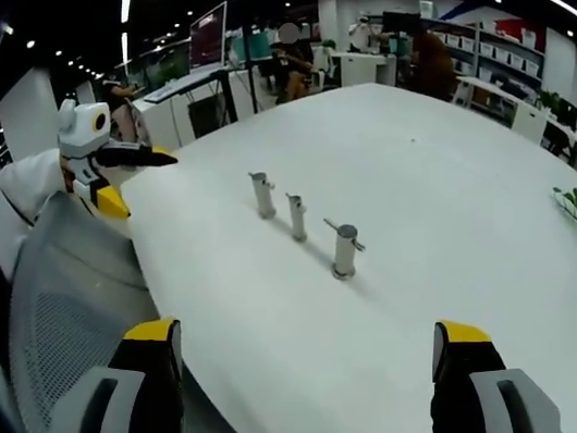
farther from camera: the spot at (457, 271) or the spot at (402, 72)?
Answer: The spot at (402, 72)
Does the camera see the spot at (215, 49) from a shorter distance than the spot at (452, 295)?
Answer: No
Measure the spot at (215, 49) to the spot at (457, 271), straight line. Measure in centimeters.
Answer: About 86.3 centimetres
